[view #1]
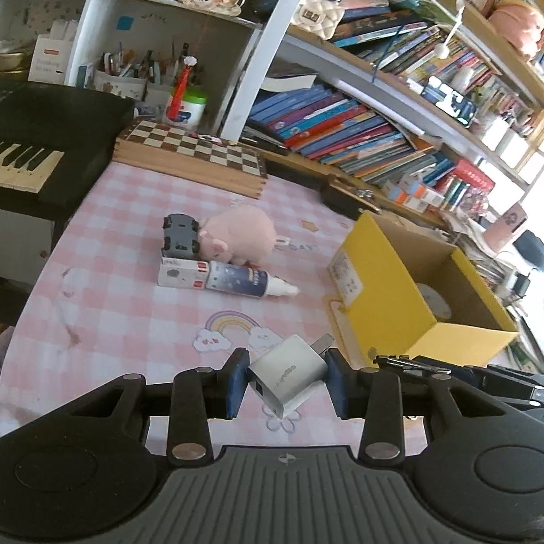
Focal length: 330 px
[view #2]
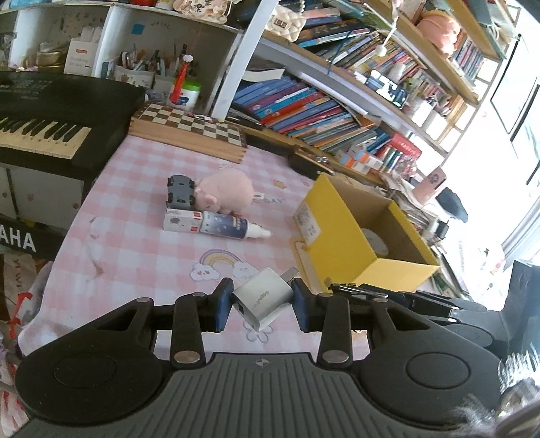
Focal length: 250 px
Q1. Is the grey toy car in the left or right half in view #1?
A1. Left.

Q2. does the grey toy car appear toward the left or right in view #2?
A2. Left.

